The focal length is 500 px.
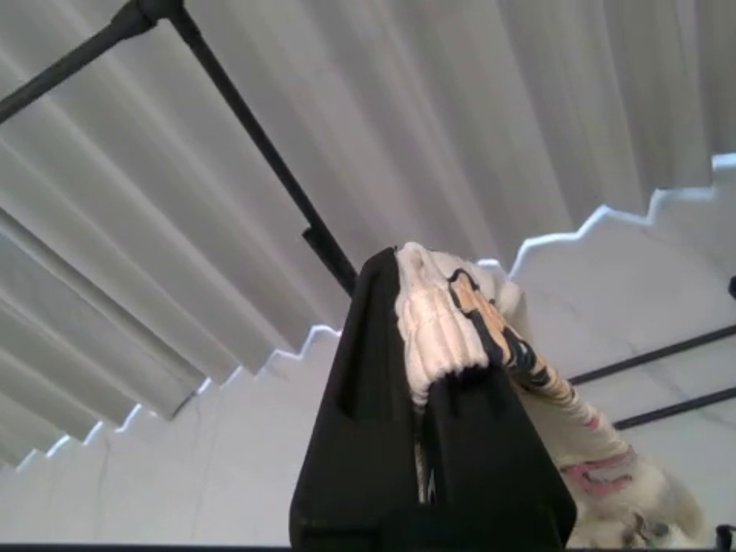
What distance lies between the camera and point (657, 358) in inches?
45.63

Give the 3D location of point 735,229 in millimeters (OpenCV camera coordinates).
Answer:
(959, -122, 1301)

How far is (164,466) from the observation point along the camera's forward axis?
167.7 cm

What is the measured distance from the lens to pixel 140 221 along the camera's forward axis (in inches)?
54.74

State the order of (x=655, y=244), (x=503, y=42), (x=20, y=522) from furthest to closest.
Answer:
(x=20, y=522), (x=655, y=244), (x=503, y=42)

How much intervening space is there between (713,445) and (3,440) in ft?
7.934

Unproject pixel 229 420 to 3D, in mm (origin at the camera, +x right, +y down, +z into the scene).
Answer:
(-475, 499, 1688)

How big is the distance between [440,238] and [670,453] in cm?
81.1

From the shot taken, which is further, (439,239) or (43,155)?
(439,239)

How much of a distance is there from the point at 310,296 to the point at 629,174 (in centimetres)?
102.3

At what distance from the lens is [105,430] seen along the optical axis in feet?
6.429

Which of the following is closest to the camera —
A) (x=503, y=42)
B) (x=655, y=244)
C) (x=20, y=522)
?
(x=503, y=42)

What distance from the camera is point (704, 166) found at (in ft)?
4.492

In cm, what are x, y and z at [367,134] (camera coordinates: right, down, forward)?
(-0.1, -37.1, 130.2)

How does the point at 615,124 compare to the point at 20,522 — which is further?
the point at 20,522

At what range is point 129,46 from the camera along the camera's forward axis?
1100mm

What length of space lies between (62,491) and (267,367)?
0.944m

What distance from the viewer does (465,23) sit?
45.41 inches

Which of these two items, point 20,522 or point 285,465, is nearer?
point 285,465

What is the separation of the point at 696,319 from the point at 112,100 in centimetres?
149.5

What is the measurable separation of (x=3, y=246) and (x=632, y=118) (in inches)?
70.24

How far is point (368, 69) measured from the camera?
119.7 centimetres

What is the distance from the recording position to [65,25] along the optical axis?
1.062 meters
